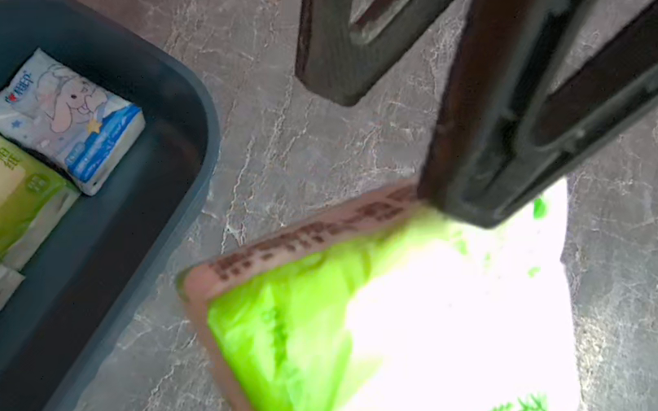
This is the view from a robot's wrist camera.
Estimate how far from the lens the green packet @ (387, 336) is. about 88 mm
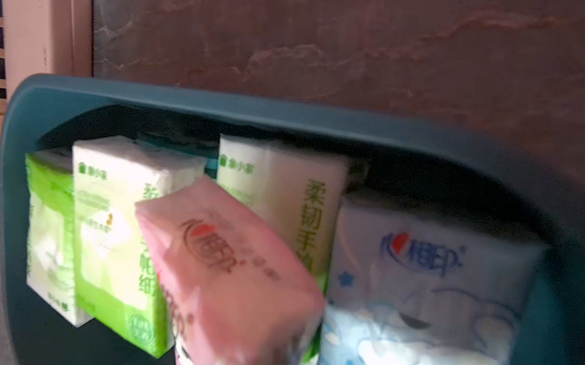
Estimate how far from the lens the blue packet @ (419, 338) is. about 103 mm
